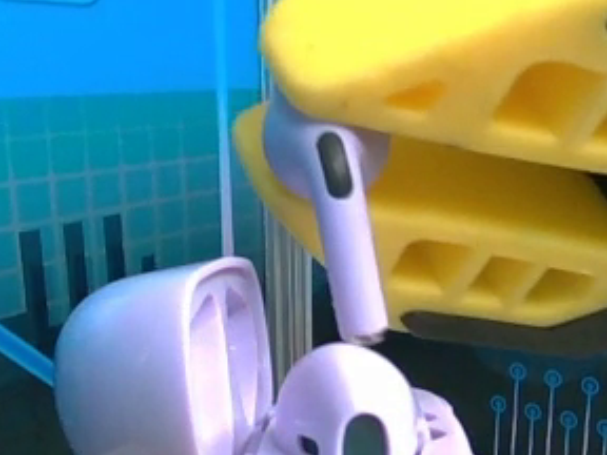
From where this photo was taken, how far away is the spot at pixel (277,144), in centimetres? 9.5 cm
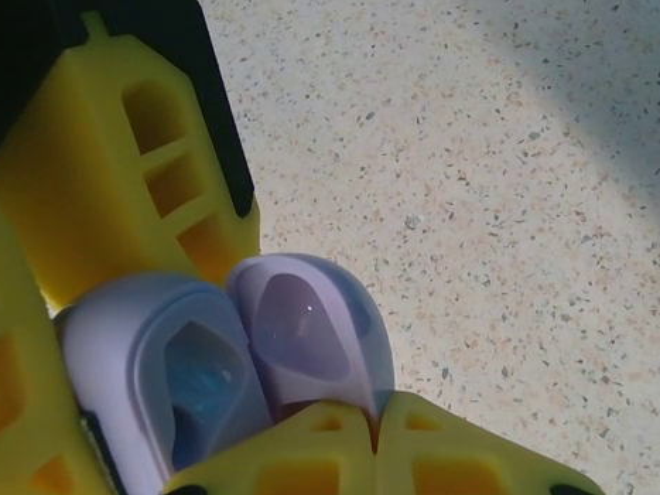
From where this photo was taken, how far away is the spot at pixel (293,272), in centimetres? 8.6 cm
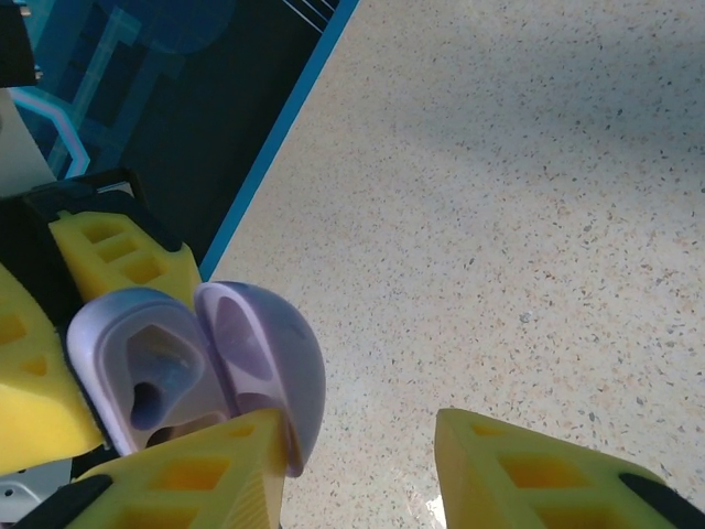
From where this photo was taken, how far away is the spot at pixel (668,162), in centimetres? 25.9 cm
